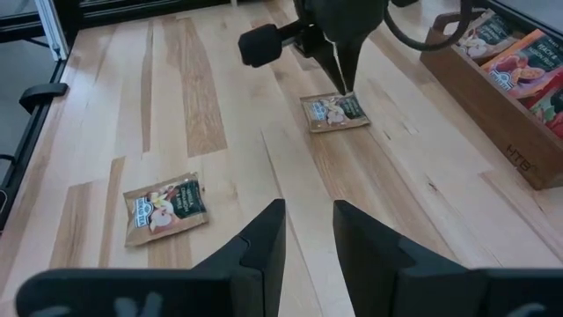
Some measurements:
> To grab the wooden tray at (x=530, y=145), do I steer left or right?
right
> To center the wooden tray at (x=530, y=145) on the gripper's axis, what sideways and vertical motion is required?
right 23.0 cm, down 2.7 cm
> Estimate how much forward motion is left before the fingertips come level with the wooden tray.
16.7 cm
